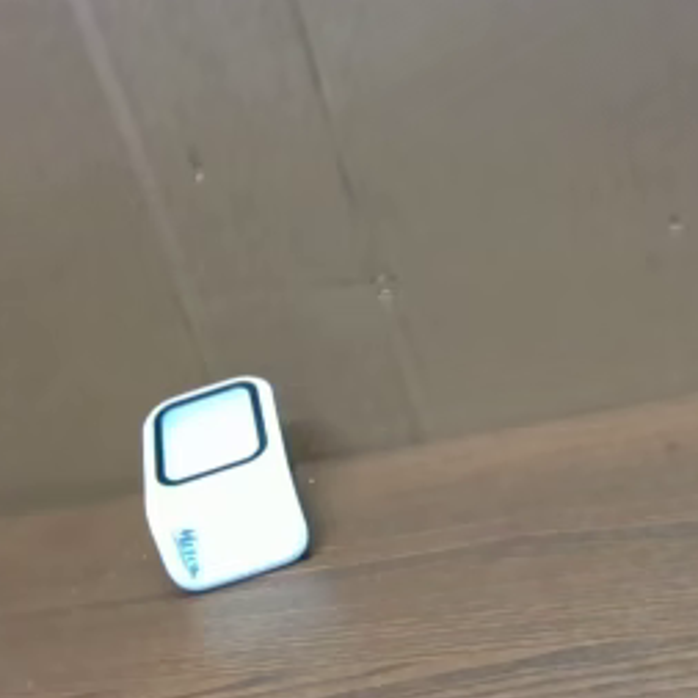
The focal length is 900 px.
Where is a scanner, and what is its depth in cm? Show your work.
Location: (222, 484)
Edges: (145, 505), (291, 464)
Span in the image = sqrt((291 - 145)^2 + (505 - 464)^2) = 152 px
Physical span: about 9.1 cm
Depth = focal length * physical span / span in the image = 900 * 9.1 / 152 = 53.9 cm
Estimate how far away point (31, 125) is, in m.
0.616
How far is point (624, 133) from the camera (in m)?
0.532
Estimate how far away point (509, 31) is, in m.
0.520
